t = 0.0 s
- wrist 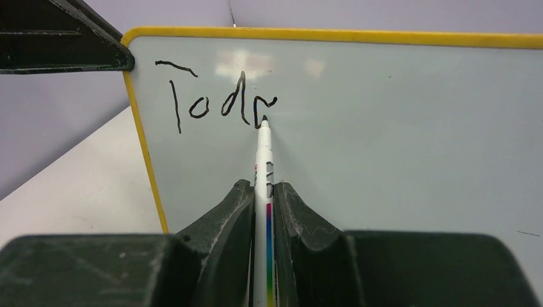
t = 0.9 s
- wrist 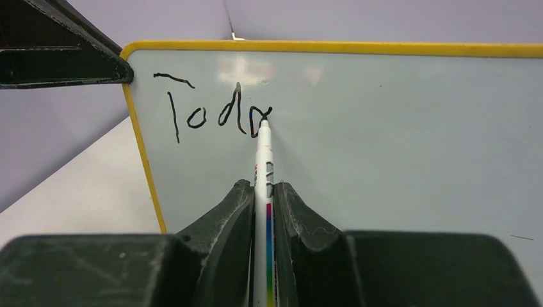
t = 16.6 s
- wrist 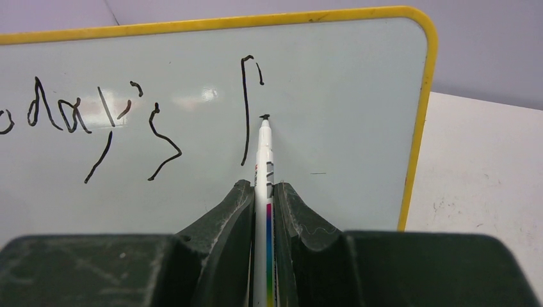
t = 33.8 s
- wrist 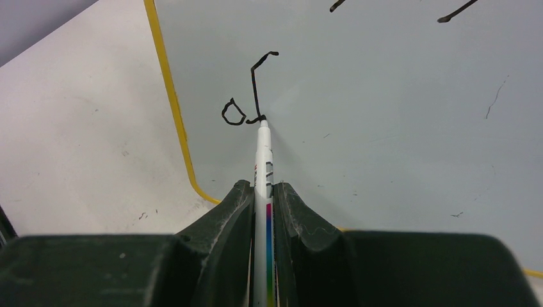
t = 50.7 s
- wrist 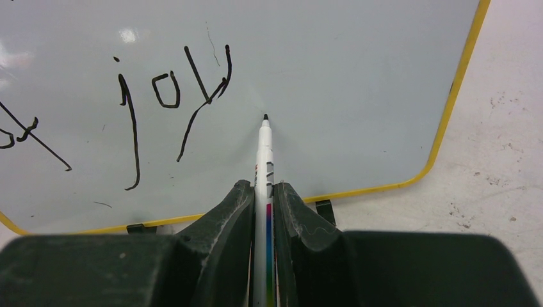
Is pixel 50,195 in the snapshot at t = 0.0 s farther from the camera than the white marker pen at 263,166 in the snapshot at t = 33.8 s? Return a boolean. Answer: True
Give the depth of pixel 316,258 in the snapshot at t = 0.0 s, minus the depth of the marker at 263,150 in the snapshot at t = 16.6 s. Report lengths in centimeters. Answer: -10.8 cm.
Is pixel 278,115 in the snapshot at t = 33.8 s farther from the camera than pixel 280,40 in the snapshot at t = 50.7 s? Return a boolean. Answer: True
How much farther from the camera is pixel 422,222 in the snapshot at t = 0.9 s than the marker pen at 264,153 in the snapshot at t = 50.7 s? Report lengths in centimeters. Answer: 4.0 cm.
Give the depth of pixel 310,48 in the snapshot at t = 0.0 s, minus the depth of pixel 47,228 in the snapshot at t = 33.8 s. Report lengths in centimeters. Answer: -14.0 cm.
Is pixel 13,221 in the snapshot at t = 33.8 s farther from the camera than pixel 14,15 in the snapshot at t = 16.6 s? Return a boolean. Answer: False
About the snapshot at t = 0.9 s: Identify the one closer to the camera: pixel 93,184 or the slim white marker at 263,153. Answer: The slim white marker at 263,153.
